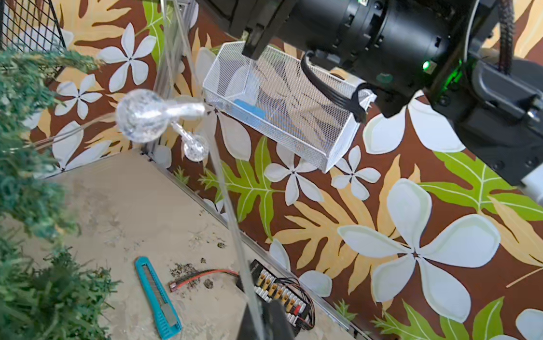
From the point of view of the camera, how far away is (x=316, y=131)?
0.650 meters

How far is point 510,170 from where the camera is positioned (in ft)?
0.655

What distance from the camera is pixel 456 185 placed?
1.849 ft

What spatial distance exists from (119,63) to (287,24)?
58.9cm

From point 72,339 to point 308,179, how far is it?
52.8 centimetres

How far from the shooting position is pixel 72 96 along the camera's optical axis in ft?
2.003

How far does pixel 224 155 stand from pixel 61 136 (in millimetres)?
345

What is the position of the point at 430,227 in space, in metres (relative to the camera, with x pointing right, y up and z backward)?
(0.287, -0.093, -0.607)

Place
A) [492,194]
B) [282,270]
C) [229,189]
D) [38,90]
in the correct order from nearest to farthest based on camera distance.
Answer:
[38,90] → [492,194] → [282,270] → [229,189]

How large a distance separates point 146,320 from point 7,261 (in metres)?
0.437

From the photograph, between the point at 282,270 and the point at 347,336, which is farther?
the point at 282,270

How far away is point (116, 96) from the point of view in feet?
2.316

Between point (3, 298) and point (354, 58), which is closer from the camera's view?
point (3, 298)

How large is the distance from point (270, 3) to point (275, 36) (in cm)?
3.6

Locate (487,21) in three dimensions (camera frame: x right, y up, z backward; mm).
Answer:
(122, 79, -179)

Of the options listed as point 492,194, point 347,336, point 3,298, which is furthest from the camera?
point 347,336

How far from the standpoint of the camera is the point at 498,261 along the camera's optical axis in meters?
0.571

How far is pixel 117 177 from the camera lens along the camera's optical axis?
0.726 m

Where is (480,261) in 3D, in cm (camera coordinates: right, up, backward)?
(35.9, -14.4, -58.4)

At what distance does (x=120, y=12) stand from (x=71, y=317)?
1.890 feet

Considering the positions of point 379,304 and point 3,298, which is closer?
point 3,298

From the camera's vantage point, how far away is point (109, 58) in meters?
0.631

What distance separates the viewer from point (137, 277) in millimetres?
573
